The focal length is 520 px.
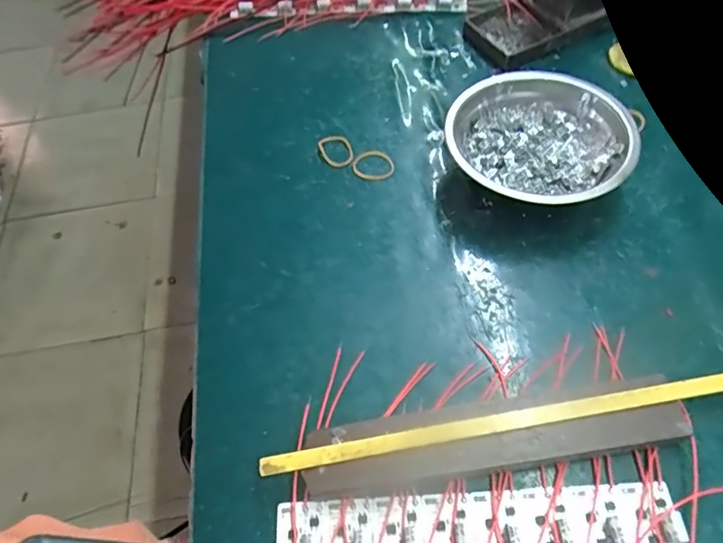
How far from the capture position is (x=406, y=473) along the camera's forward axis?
26.8 centimetres

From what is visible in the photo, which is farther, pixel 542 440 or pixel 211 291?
pixel 211 291

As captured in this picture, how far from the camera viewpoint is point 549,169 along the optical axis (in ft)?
1.243

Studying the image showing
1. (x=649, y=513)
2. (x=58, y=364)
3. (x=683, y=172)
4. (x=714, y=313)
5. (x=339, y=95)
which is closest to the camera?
(x=649, y=513)

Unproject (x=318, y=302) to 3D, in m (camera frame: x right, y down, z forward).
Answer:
(-0.028, 0.021, 0.340)

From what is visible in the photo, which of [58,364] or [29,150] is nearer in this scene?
[58,364]

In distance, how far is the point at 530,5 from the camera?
47.6 centimetres

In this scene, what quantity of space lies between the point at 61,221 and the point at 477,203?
4.597 ft

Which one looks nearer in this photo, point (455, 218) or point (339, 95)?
point (455, 218)

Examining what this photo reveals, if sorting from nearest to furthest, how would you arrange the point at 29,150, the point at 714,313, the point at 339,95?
the point at 714,313 < the point at 339,95 < the point at 29,150

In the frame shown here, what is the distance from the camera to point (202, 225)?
1.239 feet

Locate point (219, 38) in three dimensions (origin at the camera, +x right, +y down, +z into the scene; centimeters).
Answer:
(-13.6, -22.3, 49.5)

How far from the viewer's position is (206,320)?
1.114 ft

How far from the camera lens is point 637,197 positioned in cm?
36.9

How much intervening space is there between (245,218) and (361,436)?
183 millimetres

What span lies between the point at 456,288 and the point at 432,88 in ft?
0.655

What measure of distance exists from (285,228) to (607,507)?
26.0cm

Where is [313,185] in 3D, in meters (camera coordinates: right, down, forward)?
(-0.036, -0.065, 0.394)

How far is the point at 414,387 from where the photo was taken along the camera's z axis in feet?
1.005

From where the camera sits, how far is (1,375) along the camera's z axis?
117.2 cm

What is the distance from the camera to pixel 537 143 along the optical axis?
0.393 m

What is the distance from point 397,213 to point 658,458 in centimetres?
21.7

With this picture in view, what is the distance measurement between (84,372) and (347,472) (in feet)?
3.611
